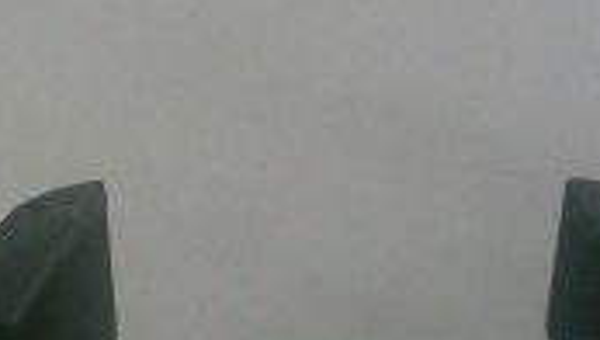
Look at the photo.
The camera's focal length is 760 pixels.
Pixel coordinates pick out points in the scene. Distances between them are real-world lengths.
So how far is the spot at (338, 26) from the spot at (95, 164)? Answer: They're about 2.8 in apart.
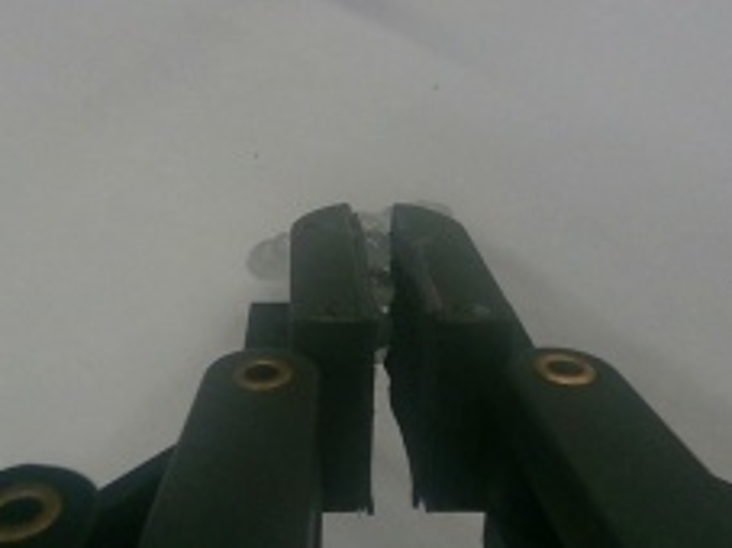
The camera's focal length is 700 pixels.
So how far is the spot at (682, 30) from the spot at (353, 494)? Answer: They're about 6.9 in apart.
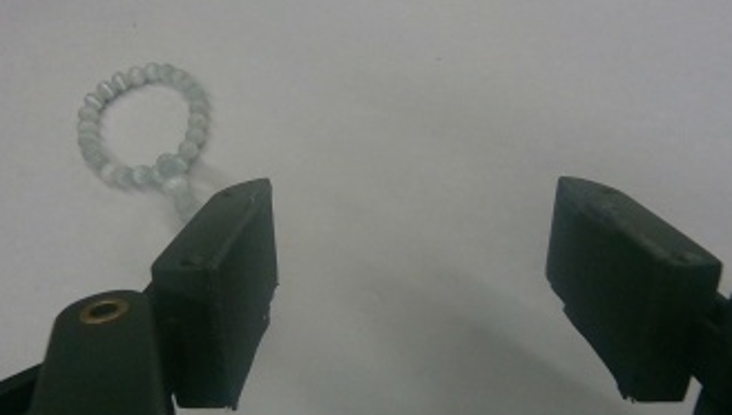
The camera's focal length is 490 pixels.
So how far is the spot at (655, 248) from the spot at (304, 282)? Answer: They're about 3.4 in apart.
